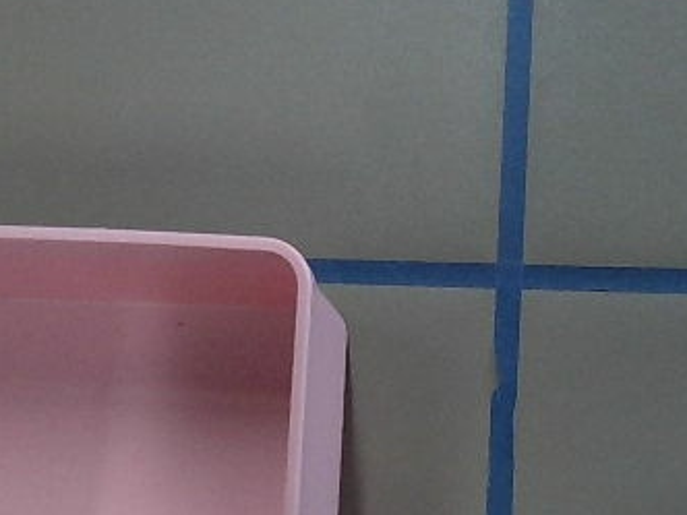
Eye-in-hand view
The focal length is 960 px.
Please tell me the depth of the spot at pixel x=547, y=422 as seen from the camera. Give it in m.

~0.368 m

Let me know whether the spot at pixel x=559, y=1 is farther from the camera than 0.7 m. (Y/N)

N

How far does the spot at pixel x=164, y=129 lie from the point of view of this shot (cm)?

~41.8 cm

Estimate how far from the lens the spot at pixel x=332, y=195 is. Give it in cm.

~40.0 cm

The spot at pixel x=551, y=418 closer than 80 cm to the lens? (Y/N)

Y

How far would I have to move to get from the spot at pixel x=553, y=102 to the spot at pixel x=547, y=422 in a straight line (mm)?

~130 mm

